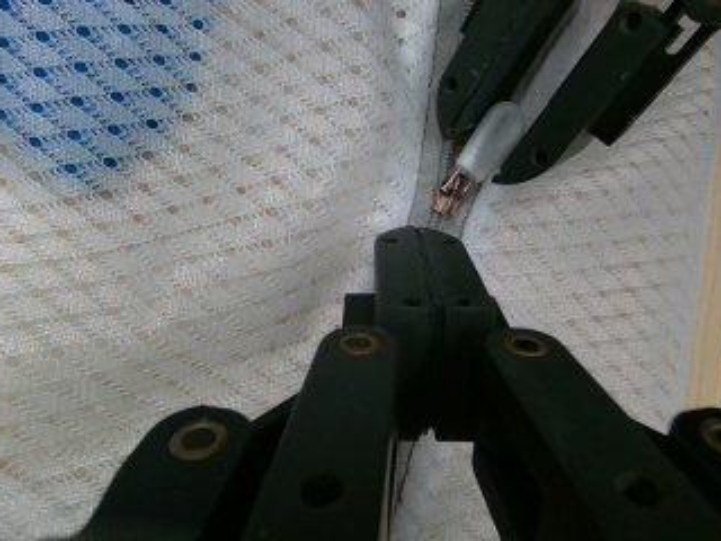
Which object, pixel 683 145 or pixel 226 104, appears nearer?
pixel 226 104

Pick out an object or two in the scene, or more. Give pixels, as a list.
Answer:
- white mesh bag (183, 280)

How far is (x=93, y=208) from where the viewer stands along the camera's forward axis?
106mm

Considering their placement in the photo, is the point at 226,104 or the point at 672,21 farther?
the point at 226,104

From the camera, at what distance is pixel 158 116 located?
0.108 meters

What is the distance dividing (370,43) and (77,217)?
0.079m

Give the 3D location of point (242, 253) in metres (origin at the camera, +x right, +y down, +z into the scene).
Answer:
(-0.026, -0.004, 0.109)

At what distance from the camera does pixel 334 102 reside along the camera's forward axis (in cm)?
11.9

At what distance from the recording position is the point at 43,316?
0.101 metres

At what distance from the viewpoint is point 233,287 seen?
108 millimetres

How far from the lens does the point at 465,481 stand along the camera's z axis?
10.9 centimetres

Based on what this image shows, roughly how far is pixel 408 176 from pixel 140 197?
61 mm

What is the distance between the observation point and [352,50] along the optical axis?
0.397 ft

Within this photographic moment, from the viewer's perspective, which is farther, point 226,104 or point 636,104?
point 226,104

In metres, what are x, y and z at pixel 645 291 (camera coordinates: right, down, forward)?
(0.076, 0.006, 0.126)

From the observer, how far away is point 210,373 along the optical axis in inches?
4.11

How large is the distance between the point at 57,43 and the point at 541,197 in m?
0.114

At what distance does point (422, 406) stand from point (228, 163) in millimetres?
70
